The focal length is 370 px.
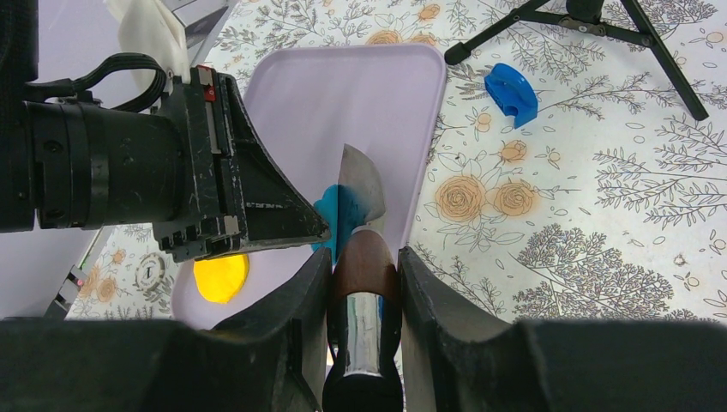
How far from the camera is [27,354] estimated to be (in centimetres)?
3.2

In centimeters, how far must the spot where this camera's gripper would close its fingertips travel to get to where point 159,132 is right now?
11.8

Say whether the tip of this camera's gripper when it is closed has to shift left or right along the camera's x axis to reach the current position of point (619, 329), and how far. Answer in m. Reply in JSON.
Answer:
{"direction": "right", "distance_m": 0.024}

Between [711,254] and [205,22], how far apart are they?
58.7cm

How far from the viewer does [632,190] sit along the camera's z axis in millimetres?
252

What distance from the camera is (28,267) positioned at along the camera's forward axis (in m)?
0.47

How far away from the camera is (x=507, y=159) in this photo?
0.954 ft

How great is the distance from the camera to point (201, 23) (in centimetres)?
50.8

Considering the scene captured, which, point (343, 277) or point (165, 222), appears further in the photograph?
point (165, 222)

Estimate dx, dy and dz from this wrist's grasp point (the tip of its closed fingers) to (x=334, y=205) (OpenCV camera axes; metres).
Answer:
(-0.023, -0.022, 0.130)

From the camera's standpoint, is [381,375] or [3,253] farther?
[3,253]

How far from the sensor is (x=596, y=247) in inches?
9.86

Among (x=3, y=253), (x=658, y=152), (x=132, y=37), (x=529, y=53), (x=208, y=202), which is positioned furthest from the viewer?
(x=3, y=253)

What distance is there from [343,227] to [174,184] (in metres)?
0.12

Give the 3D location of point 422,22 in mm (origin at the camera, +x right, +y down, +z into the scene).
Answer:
(54, -184, 362)

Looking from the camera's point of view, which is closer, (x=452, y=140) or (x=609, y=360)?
(x=609, y=360)

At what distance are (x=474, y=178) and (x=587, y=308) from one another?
0.12m

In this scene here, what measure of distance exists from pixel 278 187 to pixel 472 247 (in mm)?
150

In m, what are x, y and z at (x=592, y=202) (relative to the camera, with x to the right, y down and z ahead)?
(0.159, -0.006, 0.259)

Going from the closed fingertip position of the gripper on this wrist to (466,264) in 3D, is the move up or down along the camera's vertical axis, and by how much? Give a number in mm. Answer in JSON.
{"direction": "down", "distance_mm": 23}

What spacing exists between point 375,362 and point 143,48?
209 mm

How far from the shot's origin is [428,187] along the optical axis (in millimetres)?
309

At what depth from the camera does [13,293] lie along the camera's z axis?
46.9 centimetres

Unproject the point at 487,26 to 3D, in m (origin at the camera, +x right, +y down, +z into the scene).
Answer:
(0.109, -0.166, 0.333)

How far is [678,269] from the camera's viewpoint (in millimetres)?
230

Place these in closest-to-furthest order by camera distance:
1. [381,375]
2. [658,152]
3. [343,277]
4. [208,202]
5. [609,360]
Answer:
[609,360]
[381,375]
[343,277]
[208,202]
[658,152]

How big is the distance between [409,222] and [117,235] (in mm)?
359
